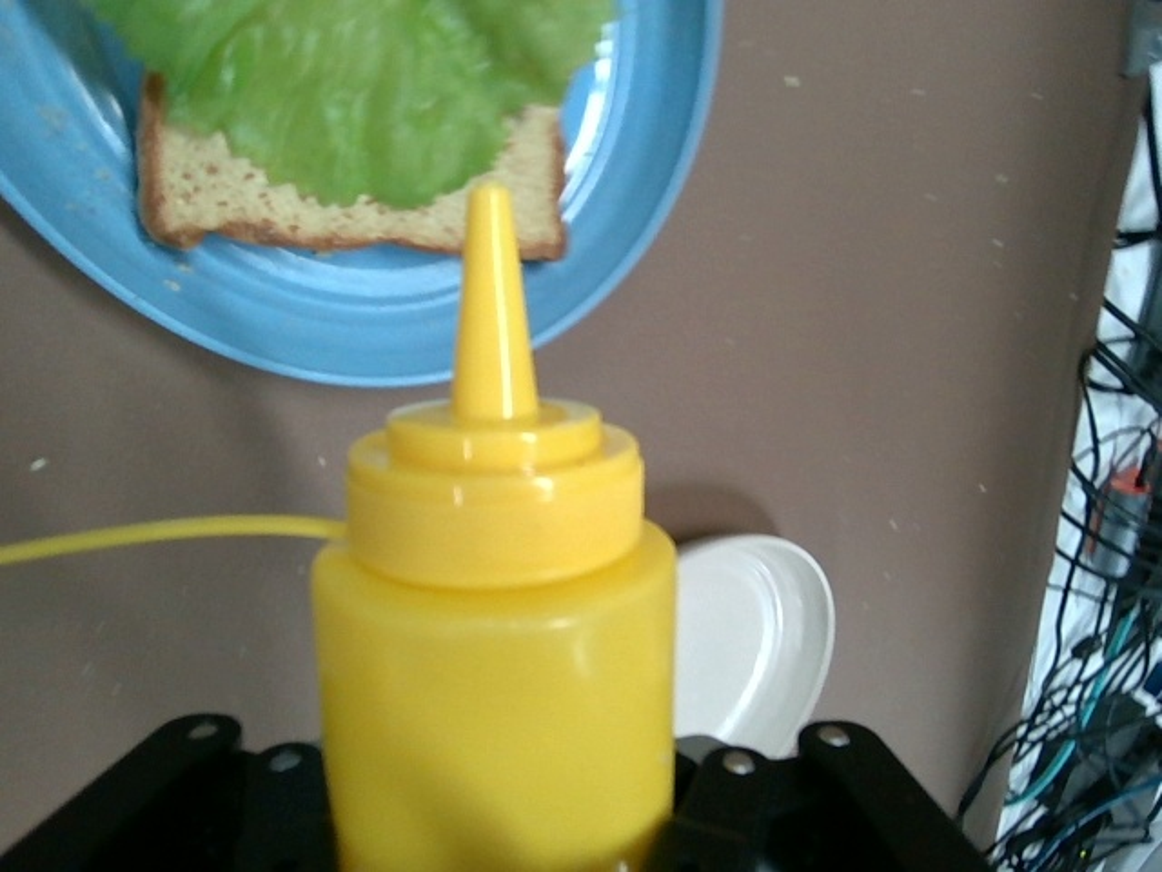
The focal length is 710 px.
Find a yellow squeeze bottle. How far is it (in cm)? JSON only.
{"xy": [494, 594], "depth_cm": 8.1}
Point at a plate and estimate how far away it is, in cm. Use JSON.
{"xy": [365, 317], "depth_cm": 20.3}
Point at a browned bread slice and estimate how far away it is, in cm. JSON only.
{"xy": [195, 189], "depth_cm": 16.6}
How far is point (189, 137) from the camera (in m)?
0.161
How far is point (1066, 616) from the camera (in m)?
0.615
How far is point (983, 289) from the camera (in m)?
0.398
